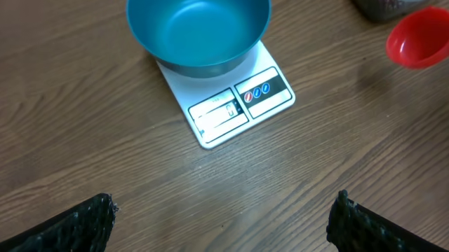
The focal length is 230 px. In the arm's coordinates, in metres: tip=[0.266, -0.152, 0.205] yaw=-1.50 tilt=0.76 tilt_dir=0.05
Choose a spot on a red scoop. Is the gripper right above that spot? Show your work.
Red scoop: pixel (417, 38)
Spot straight below the gripper: (219, 201)
Gap right in the picture ≈ 0.231 m
Gap up in the picture ≈ 0.186 m
Picture right, in the arm's axes = (cos(yaw), sin(yaw)) = (cos(-1.50), sin(-1.50)) = (0.071, -0.997)
Picture up, in the arm's axes = (-sin(yaw), cos(yaw)) = (0.997, 0.071)
Move = gap right × picture right + gap up × picture up = 0.231 × (0.071, -0.997) + 0.186 × (0.997, 0.071) = (0.202, -0.217) m
New position = tip + move = (0.266, -0.152) + (0.202, -0.217) = (0.468, -0.369) m
Distance to move = √(0.202² + (-0.217)²) = 0.296 m
Lined up (within 0.02 m)? 0.296 ≥ 0.02, so no
